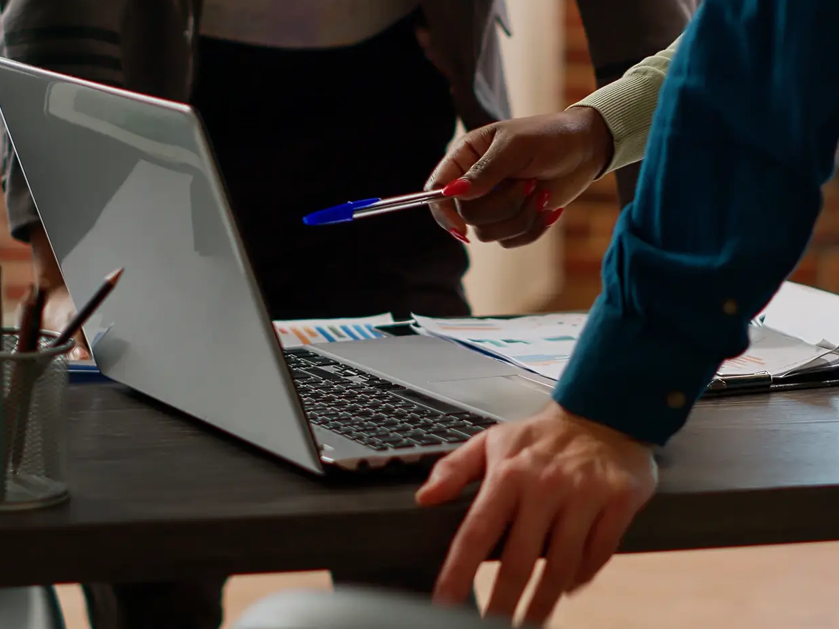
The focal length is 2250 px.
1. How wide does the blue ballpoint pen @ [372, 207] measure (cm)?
Around 1.1 cm
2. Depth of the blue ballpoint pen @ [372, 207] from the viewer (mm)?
Around 1477 mm
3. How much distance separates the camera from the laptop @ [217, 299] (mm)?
Around 1214 mm
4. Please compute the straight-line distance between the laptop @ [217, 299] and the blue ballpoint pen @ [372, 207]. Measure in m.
Around 0.276 m
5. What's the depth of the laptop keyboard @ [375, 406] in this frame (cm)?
Around 133.9 cm
